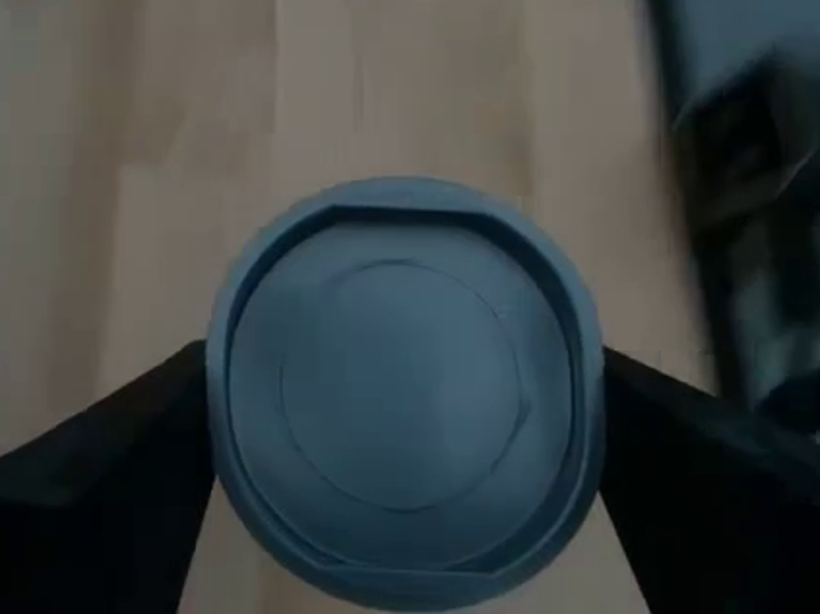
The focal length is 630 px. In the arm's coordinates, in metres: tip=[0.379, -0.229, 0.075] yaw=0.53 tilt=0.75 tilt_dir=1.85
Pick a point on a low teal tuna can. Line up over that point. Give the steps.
Low teal tuna can: at (400, 392)
Spot straight below the gripper: (412, 381)
Error right in the image ≈ -0.004 m
Error up in the image ≈ -0.003 m
Image right, in the arm's axes = (cos(yaw), sin(yaw)) = (cos(0.53), sin(0.53)) = (0.863, 0.506)
Image up, in the arm's axes = (-sin(yaw), cos(yaw)) = (-0.506, 0.863)
Move = error right × image right + error up × image up = -0.004 × (0.863, 0.506) + (-0.003) × (-0.506, 0.863) = (-0.002, -0.005) m
Target = tip + move = (0.379, -0.229) + (-0.002, -0.005) = (0.377, -0.234) m
Length of the move = √((-0.002)² + (-0.005)²) = 0.005 m
Lined up already (within 0.02 m)? 0.005 < 0.02, so yes
